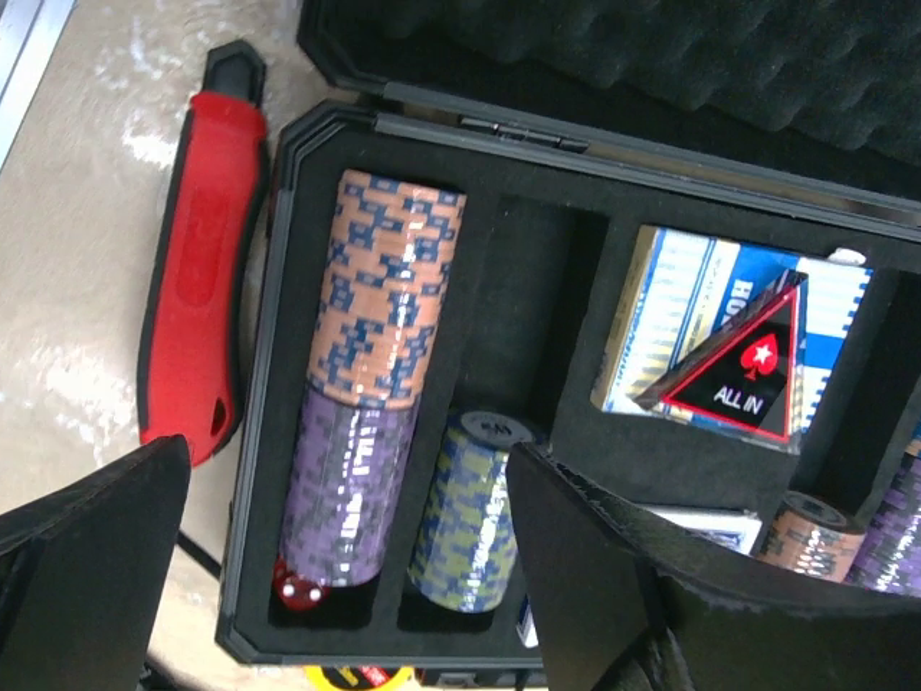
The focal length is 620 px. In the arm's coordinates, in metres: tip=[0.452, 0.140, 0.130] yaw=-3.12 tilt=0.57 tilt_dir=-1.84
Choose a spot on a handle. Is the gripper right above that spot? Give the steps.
Handle: pixel (189, 406)
Spot straight below the gripper: (325, 381)
Gap right in the picture ≈ -0.048 m
Gap up in the picture ≈ -0.023 m
Picture right, in the arm's axes = (cos(yaw), sin(yaw)) = (cos(-3.12), sin(-3.12)) = (-1.000, -0.022)
Picture up, in the arm's axes = (-sin(yaw), cos(yaw)) = (0.022, -1.000)
Move = gap right × picture right + gap up × picture up = -0.048 × (-1.000, -0.022) + (-0.023) × (0.022, -1.000) = (0.047, 0.024) m
New position = tip + move = (0.452, 0.140) + (0.047, 0.024) = (0.499, 0.164) m
Distance to move = √(0.047² + 0.024²) = 0.053 m
Lined up (within 0.02 m)? 0.053 ≥ 0.02, so no
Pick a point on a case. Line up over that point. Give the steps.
Case: pixel (579, 154)
Spot straight below the gripper: (325, 381)
Gap right in the picture ≈ 0.082 m
Gap up in the picture ≈ 0.069 m
Picture right, in the arm's axes = (cos(yaw), sin(yaw)) = (cos(-3.12), sin(-3.12)) = (-1.000, -0.022)
Picture up, in the arm's axes = (-sin(yaw), cos(yaw)) = (0.022, -1.000)
Move = gap right × picture right + gap up × picture up = 0.082 × (-1.000, -0.022) + 0.069 × (0.022, -1.000) = (-0.080, -0.071) m
New position = tip + move = (0.452, 0.140) + (-0.080, -0.071) = (0.372, 0.069) m
Distance to move = √((-0.080)² + (-0.071)²) = 0.107 m
Lined up already (within 0.02 m)? 0.107 ≥ 0.02, so no
